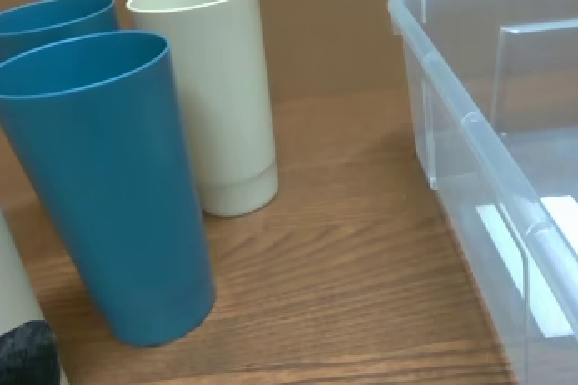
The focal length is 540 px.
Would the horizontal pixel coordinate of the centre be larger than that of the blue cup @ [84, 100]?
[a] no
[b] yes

[b] yes

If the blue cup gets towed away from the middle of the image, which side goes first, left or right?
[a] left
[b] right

[a] left

